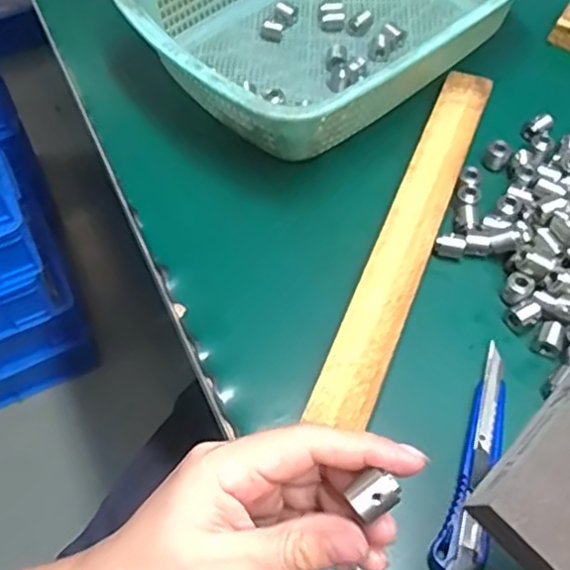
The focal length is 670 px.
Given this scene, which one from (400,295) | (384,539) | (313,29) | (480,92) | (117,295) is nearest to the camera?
(384,539)

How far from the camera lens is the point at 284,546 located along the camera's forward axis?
24.0 centimetres

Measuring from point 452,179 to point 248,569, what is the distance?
31.3cm

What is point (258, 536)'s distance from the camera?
24.4 cm

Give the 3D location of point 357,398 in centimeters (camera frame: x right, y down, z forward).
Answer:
(4.0, 6.2, 37.1)

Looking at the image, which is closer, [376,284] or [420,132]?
[376,284]

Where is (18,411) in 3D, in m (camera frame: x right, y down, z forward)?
(-0.484, 0.230, 1.207)

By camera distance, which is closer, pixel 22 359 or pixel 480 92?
pixel 480 92

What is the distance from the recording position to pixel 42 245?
1.223m

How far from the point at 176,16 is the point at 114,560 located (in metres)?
0.439

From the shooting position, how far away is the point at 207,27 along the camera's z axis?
0.570 m

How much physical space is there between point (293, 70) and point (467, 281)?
0.232m

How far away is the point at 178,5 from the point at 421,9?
210 millimetres

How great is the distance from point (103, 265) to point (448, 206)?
0.959 m

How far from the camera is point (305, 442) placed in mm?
251

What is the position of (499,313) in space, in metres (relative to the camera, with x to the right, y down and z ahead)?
(0.133, 0.018, 0.421)

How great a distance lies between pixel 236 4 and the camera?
0.579 metres

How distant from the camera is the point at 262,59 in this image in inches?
21.72

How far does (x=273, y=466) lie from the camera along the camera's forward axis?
0.250 m

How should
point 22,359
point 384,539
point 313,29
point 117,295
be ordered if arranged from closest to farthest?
1. point 384,539
2. point 313,29
3. point 22,359
4. point 117,295

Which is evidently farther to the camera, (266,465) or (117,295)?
(117,295)

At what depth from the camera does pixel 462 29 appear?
46.1 cm

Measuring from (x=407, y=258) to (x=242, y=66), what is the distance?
224 mm
